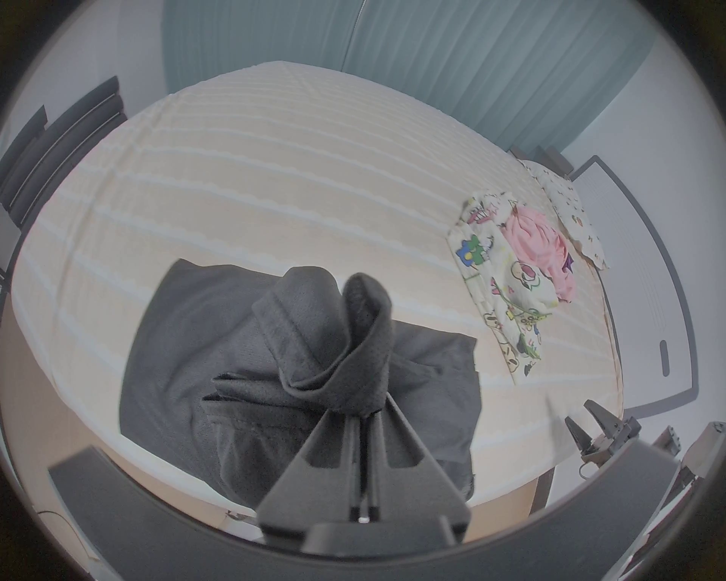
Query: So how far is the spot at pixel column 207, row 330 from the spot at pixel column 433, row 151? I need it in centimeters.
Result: Straight line: 58.8 cm.
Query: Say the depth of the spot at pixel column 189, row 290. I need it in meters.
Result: It's roughly 0.138 m from the lens.
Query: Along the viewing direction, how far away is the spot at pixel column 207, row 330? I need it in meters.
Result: I'd say 0.132 m.
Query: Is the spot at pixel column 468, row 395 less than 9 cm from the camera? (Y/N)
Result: N
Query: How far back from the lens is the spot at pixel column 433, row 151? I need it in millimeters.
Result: About 431 mm.
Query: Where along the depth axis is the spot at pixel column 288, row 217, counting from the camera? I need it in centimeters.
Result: Estimated at 21.8 cm.
